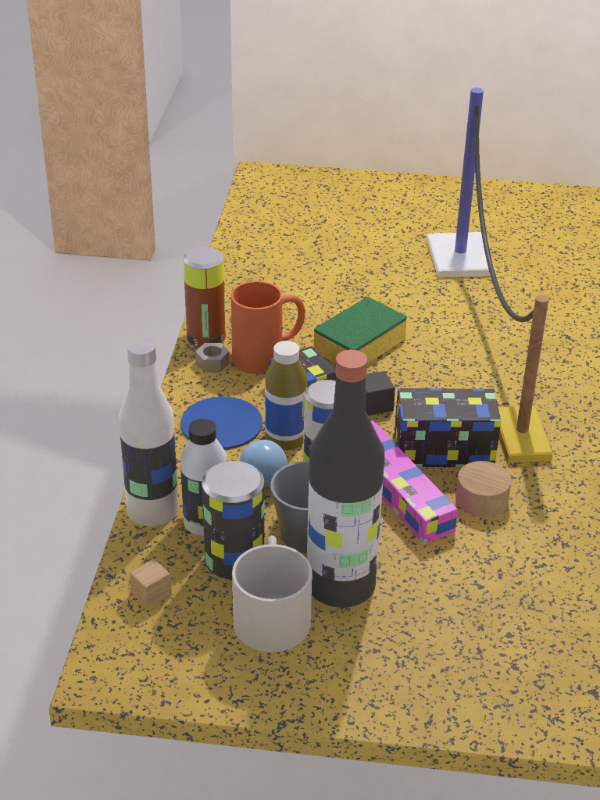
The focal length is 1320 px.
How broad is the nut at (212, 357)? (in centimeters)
4 cm

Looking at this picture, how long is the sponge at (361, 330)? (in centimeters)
12 cm

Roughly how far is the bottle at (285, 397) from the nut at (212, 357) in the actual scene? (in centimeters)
20 cm

